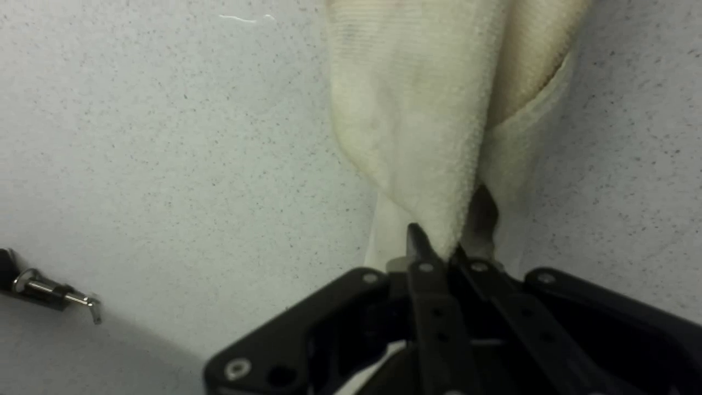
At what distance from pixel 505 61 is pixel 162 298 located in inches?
15.87

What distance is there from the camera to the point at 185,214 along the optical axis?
336 millimetres

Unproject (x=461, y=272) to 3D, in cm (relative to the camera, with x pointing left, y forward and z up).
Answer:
(-3.4, 12.7, -2.4)

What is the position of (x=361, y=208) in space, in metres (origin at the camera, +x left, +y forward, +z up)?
(-0.006, 0.283, -0.007)

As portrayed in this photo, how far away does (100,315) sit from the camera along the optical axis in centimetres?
47.9

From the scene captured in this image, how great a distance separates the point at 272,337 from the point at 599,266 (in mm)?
237

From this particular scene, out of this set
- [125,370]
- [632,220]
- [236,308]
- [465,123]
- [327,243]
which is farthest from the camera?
[125,370]

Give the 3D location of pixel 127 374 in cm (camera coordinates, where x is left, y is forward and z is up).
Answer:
(27.1, 48.5, -21.3)

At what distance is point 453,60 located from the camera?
0.14m

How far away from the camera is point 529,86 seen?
0.469 ft

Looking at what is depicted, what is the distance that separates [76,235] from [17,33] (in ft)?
0.64

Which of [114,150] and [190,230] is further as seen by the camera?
[190,230]

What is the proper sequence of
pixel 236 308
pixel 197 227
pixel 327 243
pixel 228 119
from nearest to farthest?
pixel 228 119 → pixel 327 243 → pixel 197 227 → pixel 236 308

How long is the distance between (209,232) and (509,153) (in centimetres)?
26.6

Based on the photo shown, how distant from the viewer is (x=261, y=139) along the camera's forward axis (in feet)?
0.90

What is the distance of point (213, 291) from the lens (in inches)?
15.20

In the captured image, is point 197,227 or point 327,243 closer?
point 327,243

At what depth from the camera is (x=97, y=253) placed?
406 millimetres

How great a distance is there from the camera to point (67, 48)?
27.6 centimetres

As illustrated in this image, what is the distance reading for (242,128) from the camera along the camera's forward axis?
0.27 meters

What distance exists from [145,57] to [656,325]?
0.29 m

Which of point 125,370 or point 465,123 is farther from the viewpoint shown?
point 125,370

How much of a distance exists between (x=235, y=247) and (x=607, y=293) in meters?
0.29
